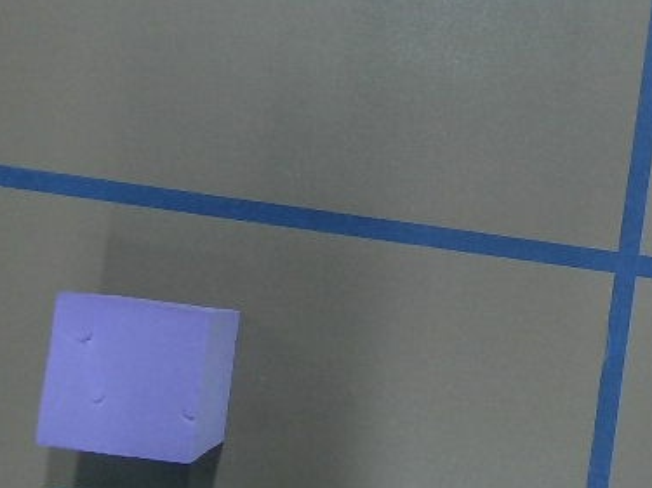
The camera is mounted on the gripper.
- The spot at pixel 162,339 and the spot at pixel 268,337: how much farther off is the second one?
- 5.6 cm
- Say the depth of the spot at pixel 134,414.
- 31.8 cm
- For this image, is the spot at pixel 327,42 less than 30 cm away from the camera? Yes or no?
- no
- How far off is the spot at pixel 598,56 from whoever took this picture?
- 37.2 cm
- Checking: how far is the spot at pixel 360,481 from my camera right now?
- 36.6 cm
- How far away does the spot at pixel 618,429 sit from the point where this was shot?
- 35.7 cm
